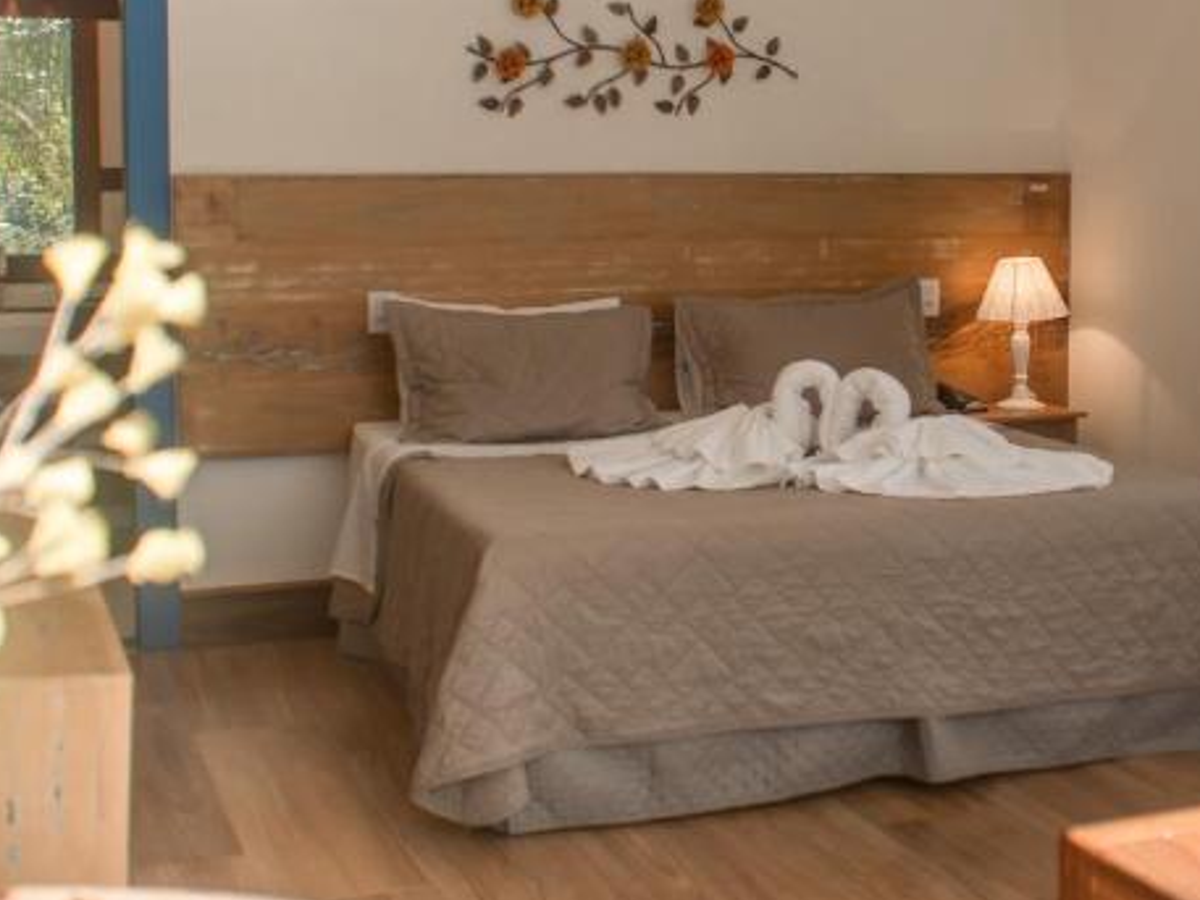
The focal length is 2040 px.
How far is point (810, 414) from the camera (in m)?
4.922
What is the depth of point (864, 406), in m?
4.920
